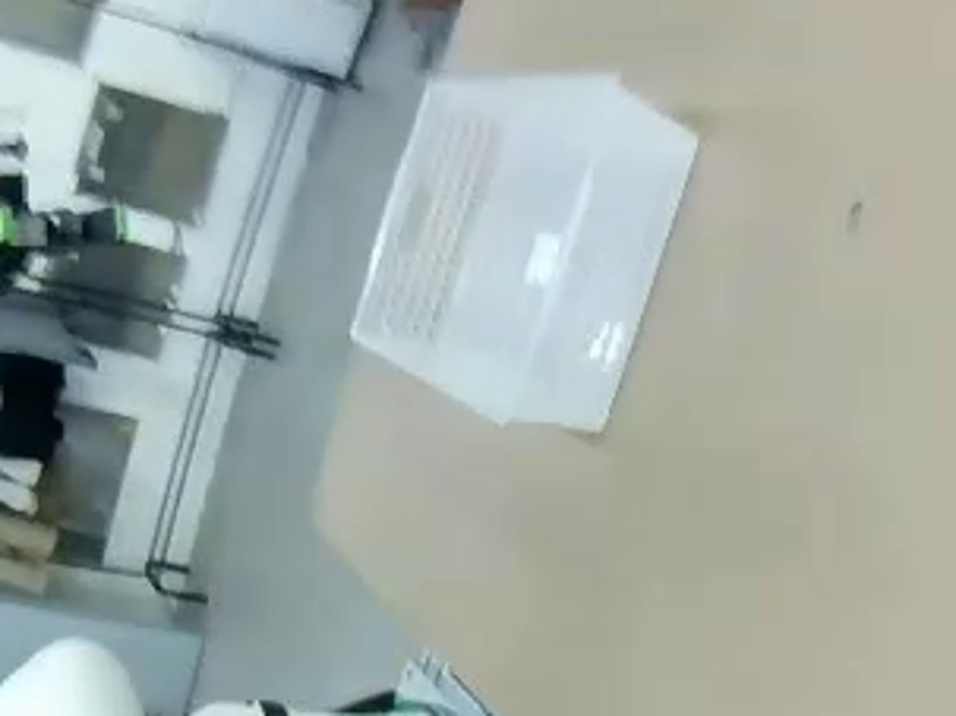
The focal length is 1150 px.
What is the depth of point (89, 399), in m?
3.93
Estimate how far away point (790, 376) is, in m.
0.55
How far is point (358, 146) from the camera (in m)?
3.53
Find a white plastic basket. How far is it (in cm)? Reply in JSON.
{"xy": [537, 187], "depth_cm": 79.4}
